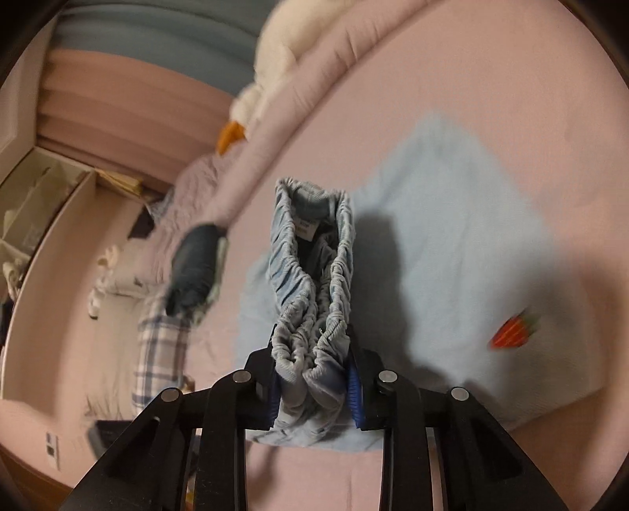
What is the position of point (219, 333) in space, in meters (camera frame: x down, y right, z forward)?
(0.129, -0.186, 0.444)

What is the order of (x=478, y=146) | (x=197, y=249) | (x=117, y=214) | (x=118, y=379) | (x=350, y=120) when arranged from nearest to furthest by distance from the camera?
(x=478, y=146) → (x=350, y=120) → (x=197, y=249) → (x=118, y=379) → (x=117, y=214)

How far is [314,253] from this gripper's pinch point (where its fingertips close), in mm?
46

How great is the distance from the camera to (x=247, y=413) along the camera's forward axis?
0.207ft

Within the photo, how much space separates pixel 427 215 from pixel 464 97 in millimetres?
114

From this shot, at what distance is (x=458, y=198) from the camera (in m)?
0.120

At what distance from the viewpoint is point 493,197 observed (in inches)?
3.97

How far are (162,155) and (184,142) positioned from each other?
193mm

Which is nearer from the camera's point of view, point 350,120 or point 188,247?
point 350,120

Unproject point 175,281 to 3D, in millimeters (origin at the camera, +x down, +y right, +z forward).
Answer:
(32, -356, 552)

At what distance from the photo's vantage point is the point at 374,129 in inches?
8.76

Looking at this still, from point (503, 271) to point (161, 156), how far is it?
169.9cm

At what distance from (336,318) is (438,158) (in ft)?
0.426

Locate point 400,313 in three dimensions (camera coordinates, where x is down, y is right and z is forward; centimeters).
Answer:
(2.6, 5.1, 13.3)

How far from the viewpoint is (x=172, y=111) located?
981mm

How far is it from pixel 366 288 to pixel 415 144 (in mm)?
117

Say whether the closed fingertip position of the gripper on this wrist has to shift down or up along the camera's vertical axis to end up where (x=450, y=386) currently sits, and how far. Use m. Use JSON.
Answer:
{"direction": "down", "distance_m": 0.020}

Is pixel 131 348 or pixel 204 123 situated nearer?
pixel 131 348

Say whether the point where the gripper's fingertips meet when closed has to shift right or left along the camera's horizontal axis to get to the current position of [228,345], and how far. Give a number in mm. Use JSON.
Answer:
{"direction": "left", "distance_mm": 143}

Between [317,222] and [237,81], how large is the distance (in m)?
1.257

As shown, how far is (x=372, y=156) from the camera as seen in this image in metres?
0.211

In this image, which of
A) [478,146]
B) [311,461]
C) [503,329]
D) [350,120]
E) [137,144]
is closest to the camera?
[503,329]

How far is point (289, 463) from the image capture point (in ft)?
0.538

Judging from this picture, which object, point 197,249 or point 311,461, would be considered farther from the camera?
point 197,249

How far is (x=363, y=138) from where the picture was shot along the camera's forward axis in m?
0.234

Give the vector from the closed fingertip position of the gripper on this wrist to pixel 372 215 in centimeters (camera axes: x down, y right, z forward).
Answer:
(-7.7, 4.3, 4.7)

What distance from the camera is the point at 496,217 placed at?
0.318 feet
